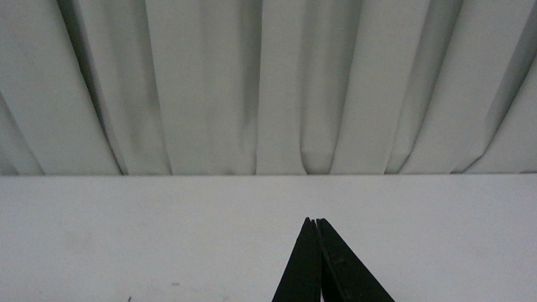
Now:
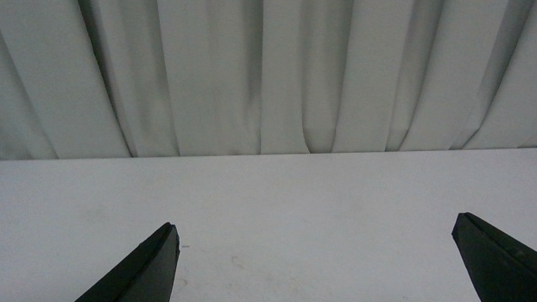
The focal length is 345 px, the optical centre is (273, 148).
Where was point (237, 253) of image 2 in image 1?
[229, 291]
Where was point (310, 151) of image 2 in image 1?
[307, 172]
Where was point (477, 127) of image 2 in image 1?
[481, 152]
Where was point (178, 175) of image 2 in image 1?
[169, 197]
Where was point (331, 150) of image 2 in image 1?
[329, 172]
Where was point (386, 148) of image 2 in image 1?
[385, 171]
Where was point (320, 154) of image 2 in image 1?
[318, 176]
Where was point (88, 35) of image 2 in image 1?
[73, 52]
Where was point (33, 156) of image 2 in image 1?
[17, 171]
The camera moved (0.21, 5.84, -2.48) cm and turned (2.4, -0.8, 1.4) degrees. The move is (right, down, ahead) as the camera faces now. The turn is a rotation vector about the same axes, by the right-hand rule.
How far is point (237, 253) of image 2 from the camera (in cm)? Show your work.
Same point in image 1: (229, 291)
Lens distortion: small
Without the rotation = (229, 291) rotated by (-2.4, 0.8, -1.4) degrees = (237, 309)
Shift in y = 309 - 253 = 56 px
Pixels from centre = 309 - 148 = 161 px
Depth = (focal length * move down - pixels from centre * move ahead) / shift = (345 * 5.84 - 161 * (-2.48)) / 56 = (2014.8 - (-399.28)) / 56 = 2414.08 / 56 = 43.1 cm
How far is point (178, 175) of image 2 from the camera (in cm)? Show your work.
Same point in image 1: (169, 197)
Lens distortion: small
Without the rotation = (169, 197) rotated by (-2.4, 0.8, -1.4) degrees = (175, 214)
Shift in y = 214 - 175 = 39 px
Pixels from centre = 214 - 148 = 66 px
Depth = (focal length * move down - pixels from centre * move ahead) / shift = (345 * 5.84 - 66 * (-2.48)) / 39 = (2014.8 - (-163.68)) / 39 = 2178.48 / 39 = 55.9 cm
